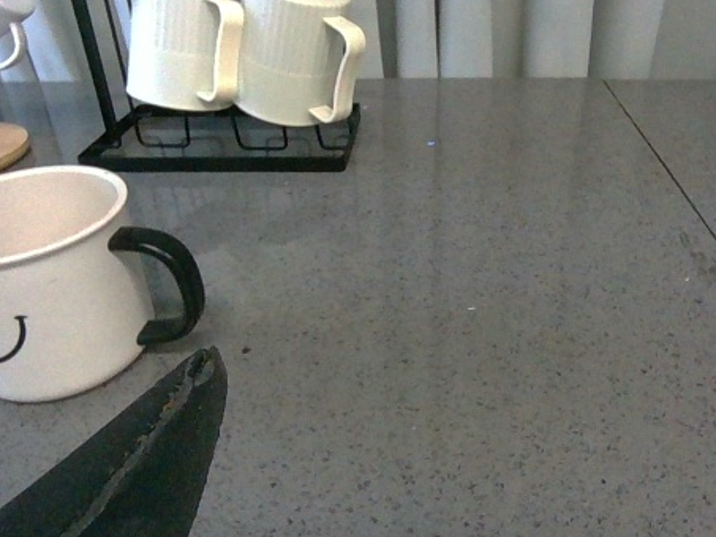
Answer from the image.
Tell me the gap between the fingertips and the small white mug seen at 185,22. Round it.
~43 cm
How far does the cup seen at 24,258 sit to either side of the jaws? Round it.
left 17 cm
Moving forward 6 cm along where it's aimed, does the hand stay short of the cup seen at 24,258?
yes
